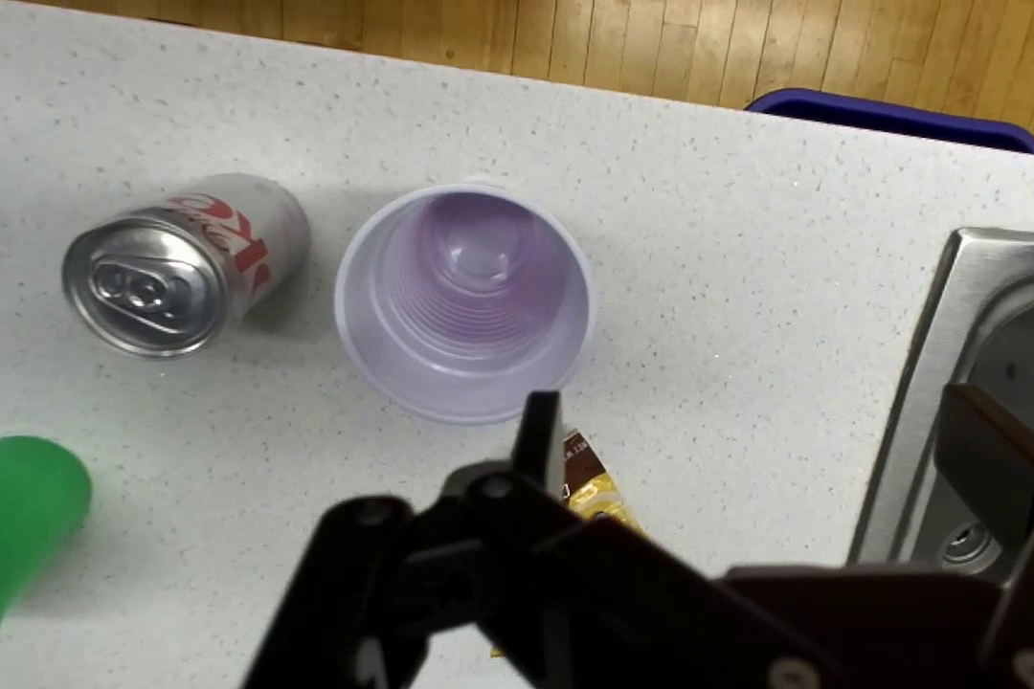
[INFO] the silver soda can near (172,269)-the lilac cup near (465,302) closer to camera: The silver soda can
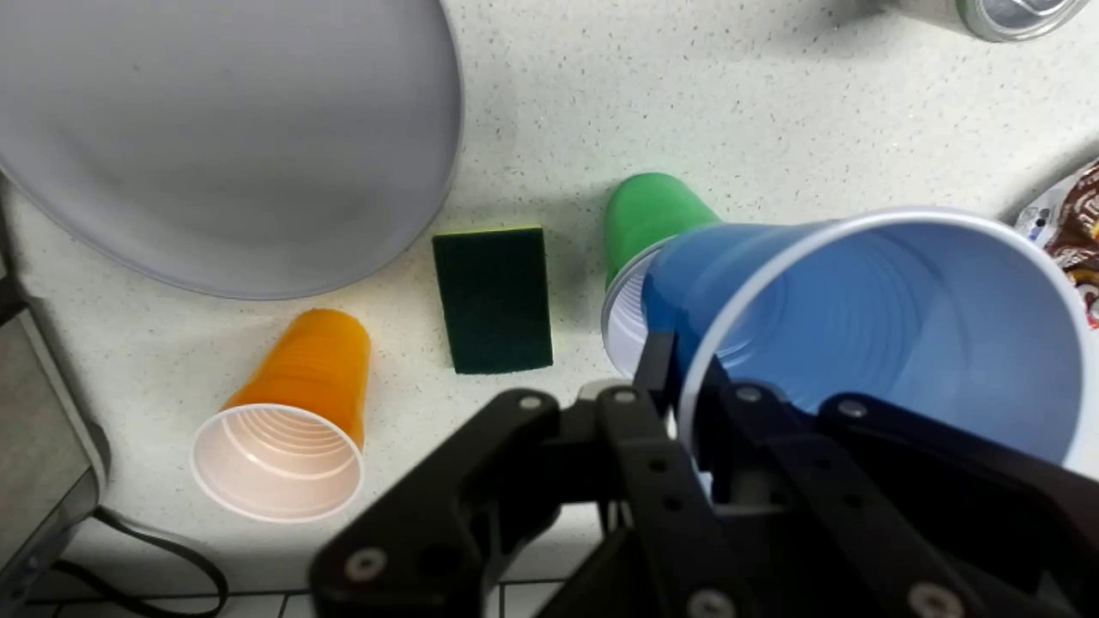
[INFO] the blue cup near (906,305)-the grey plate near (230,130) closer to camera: The blue cup
